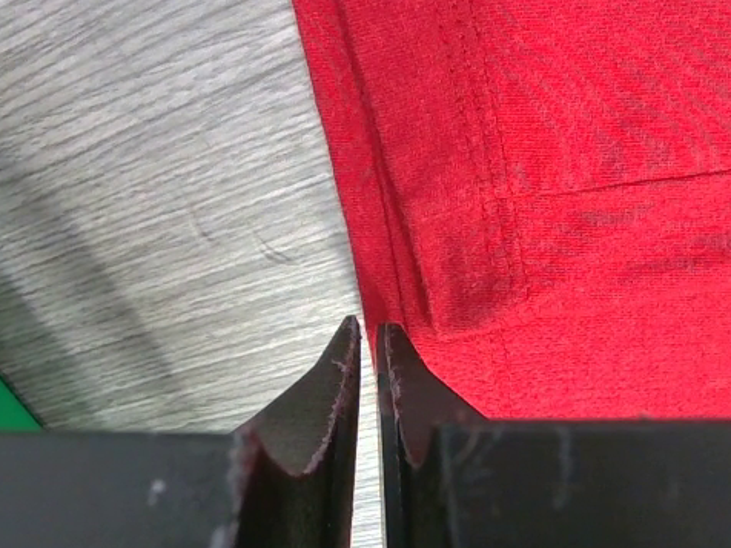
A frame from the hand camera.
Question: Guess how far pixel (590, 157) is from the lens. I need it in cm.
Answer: ~12.8 centimeters

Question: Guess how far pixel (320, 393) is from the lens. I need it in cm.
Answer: ~9.7 centimeters

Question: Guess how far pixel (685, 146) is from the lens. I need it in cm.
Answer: ~12.3 centimeters

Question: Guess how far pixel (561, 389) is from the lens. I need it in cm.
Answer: ~16.0 centimeters

